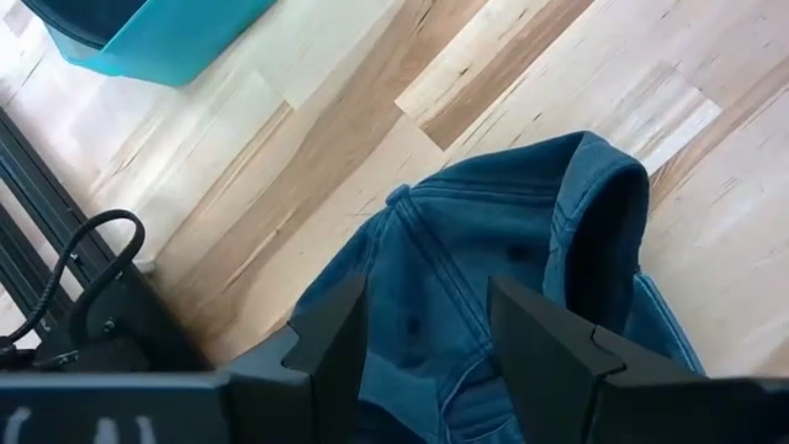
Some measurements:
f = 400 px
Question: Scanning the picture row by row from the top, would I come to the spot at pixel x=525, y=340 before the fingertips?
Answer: No

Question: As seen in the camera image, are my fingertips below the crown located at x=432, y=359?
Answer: No

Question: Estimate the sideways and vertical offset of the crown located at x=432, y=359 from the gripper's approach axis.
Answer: 0.9 cm to the right; 9.1 cm down

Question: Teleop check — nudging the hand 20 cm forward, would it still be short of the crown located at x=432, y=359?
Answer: No

